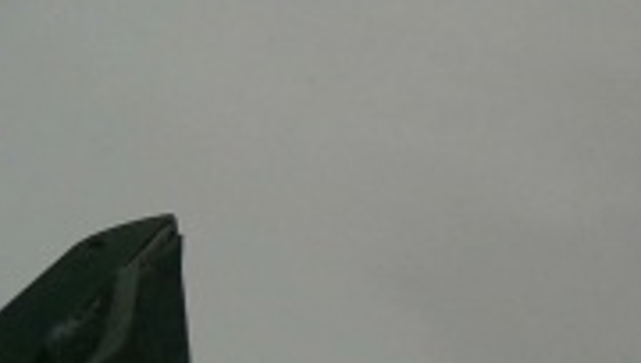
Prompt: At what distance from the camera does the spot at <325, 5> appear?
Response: 28.1 cm

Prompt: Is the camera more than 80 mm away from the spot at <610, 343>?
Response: yes

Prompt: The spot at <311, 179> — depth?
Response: 24.3 cm

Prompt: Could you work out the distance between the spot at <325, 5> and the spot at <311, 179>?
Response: 7.3 cm

